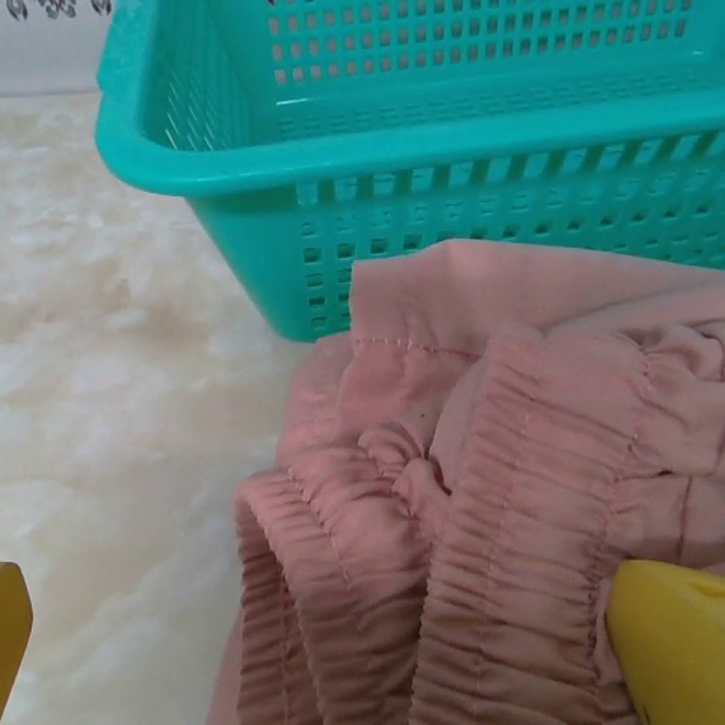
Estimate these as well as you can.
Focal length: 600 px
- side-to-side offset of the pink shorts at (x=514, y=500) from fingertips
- 33 mm right, roughly.
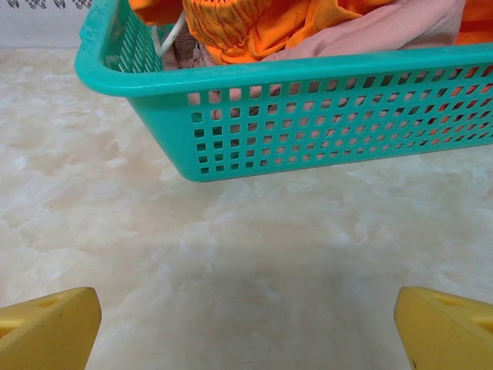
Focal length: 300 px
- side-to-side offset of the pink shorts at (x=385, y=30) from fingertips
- 71 mm right, roughly.
